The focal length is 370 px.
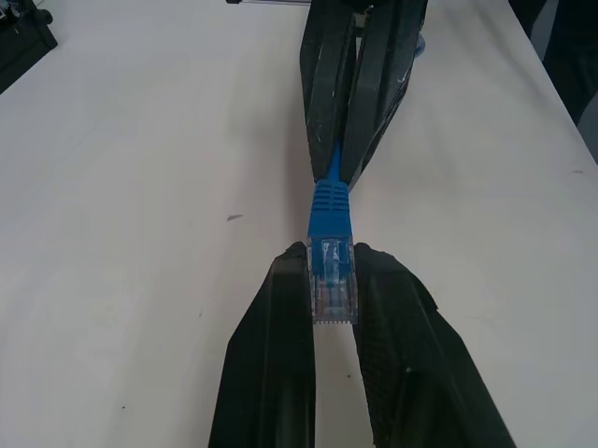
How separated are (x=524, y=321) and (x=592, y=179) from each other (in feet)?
0.30

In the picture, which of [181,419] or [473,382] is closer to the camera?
[473,382]

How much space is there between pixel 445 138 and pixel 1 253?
21.7 cm

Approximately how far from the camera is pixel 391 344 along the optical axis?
63 mm

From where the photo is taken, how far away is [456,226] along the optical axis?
0.16 meters

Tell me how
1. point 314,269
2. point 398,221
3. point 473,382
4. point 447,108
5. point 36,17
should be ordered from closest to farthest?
point 473,382 → point 314,269 → point 398,221 → point 447,108 → point 36,17

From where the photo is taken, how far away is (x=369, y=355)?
0.07 metres

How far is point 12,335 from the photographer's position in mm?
136

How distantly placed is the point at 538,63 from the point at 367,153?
0.20m

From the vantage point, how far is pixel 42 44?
0.26 m

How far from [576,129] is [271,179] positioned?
0.537 ft

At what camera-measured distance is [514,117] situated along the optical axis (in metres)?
0.20

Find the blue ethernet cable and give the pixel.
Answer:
[332,200]

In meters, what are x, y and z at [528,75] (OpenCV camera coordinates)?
(0.140, -0.092, 0.222)

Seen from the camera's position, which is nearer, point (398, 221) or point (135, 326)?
point (135, 326)

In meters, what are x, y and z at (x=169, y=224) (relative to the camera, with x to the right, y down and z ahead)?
(-0.058, -0.001, 0.164)

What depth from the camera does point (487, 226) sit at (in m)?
0.16

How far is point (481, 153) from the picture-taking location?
18.4 cm
